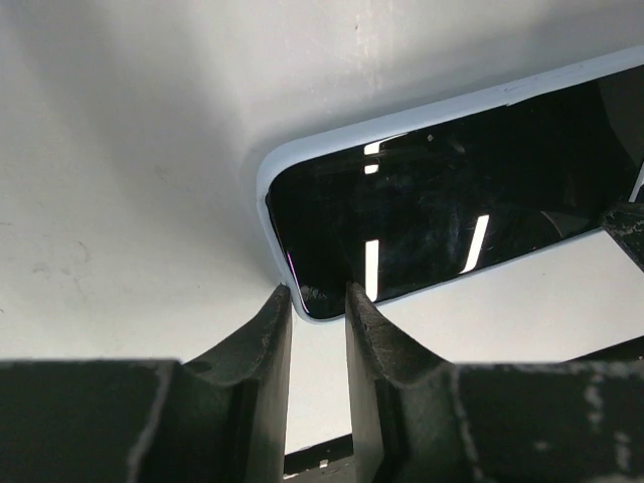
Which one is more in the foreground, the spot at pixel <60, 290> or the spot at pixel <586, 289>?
the spot at pixel <60, 290>
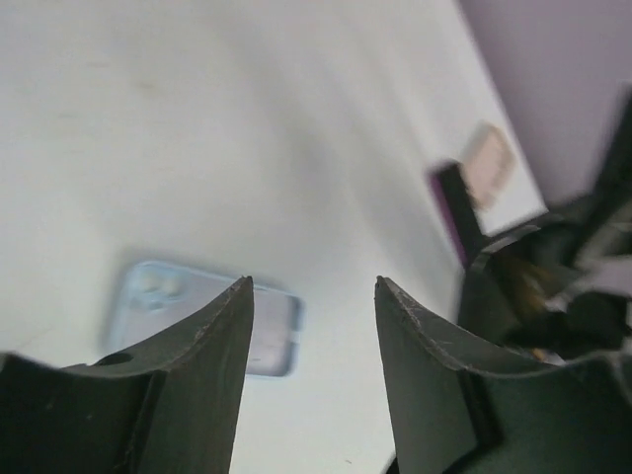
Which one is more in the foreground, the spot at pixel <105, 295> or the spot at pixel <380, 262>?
the spot at pixel <105, 295>
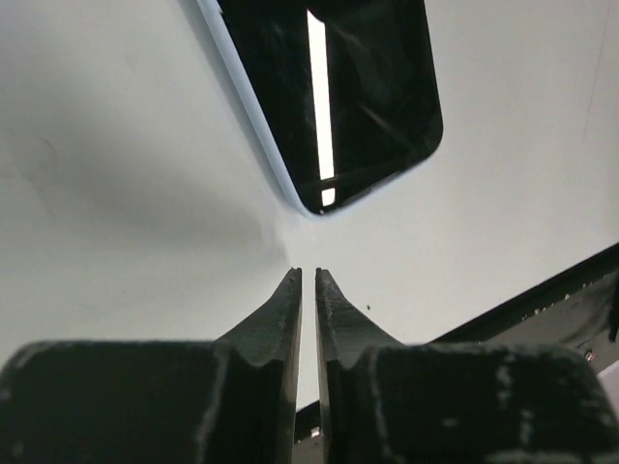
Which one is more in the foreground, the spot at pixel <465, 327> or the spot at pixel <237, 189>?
the spot at pixel <237, 189>
